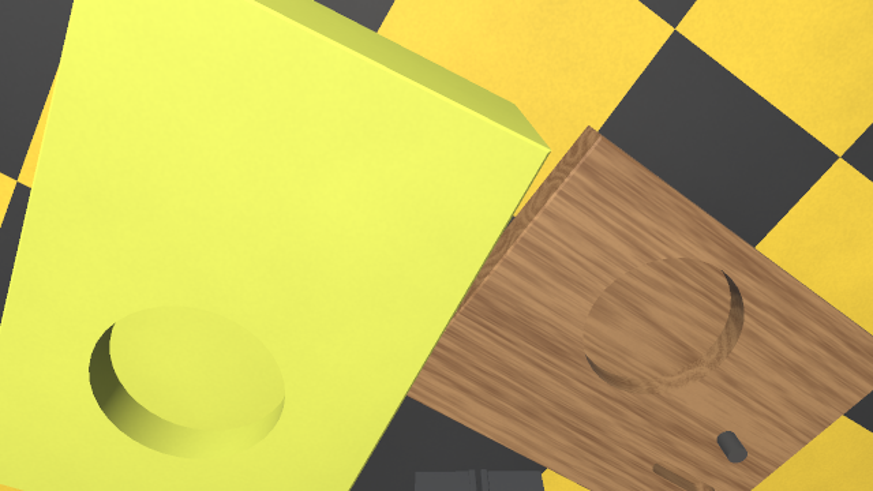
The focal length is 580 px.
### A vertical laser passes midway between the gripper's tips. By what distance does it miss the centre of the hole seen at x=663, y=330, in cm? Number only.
5.0

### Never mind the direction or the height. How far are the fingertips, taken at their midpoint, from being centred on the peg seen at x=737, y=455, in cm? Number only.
7.5

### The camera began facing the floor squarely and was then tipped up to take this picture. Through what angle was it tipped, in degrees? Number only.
25

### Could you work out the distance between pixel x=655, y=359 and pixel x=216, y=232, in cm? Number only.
11.5

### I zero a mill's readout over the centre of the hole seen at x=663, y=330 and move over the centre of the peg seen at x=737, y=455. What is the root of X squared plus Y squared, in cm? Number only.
4.2

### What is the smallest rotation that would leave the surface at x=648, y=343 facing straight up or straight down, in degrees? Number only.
0

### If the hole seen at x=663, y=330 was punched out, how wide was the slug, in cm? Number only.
3.9

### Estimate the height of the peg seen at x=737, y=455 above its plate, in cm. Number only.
0.6

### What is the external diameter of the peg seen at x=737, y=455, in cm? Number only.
0.5

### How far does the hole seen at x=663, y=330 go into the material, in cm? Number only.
0.7

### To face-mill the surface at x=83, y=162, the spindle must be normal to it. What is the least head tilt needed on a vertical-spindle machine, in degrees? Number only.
0

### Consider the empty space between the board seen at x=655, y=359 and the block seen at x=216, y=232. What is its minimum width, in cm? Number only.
0.6

